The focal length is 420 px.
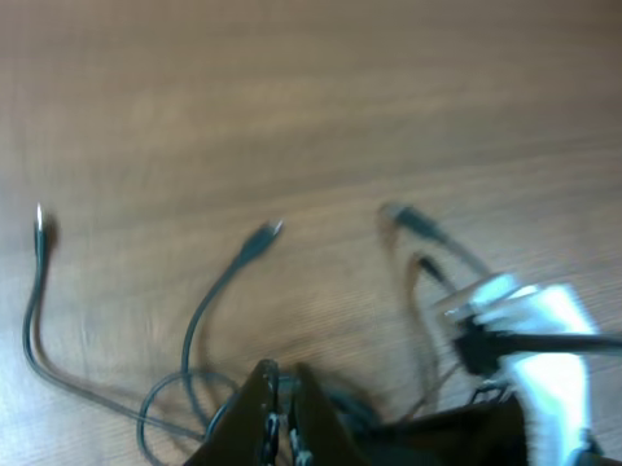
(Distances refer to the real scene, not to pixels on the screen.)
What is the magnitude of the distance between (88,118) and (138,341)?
0.154m

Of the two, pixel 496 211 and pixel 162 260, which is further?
pixel 496 211

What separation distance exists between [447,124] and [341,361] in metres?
0.210

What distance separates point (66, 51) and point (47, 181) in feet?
0.331

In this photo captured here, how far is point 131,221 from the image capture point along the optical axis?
0.867 ft

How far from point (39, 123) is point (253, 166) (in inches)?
5.66

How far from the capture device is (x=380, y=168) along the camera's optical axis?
0.321 m

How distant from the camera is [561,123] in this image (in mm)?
381

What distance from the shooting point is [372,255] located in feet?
0.978

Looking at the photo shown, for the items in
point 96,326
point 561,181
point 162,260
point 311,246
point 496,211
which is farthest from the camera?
point 561,181

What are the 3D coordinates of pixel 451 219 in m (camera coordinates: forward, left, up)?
(0.324, -0.106, 0.010)

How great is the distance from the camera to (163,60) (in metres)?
0.304

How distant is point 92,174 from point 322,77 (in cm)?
18.6

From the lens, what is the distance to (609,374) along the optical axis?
1.038 feet

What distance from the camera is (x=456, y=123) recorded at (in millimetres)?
353

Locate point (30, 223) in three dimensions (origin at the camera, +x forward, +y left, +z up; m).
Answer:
(0.249, 0.173, 0.006)

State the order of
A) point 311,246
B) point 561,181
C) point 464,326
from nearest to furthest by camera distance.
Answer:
point 464,326, point 311,246, point 561,181

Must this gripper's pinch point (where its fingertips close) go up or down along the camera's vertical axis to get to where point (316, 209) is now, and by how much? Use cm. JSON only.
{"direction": "up", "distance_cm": 5.1}

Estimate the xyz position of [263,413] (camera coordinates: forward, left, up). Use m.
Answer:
(0.068, 0.008, -0.029)

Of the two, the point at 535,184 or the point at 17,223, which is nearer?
the point at 17,223

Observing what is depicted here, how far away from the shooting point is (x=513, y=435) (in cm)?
18.0

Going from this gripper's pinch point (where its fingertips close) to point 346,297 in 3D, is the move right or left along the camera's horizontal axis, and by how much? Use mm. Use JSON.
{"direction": "right", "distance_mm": 29}

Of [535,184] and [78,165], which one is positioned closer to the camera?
[78,165]

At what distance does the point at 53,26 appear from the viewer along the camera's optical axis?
291 mm

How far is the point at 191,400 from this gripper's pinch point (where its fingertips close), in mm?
173

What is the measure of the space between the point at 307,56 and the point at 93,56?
0.159 m

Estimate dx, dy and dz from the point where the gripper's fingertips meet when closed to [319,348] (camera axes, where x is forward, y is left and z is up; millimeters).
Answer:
(175, -11, -40)
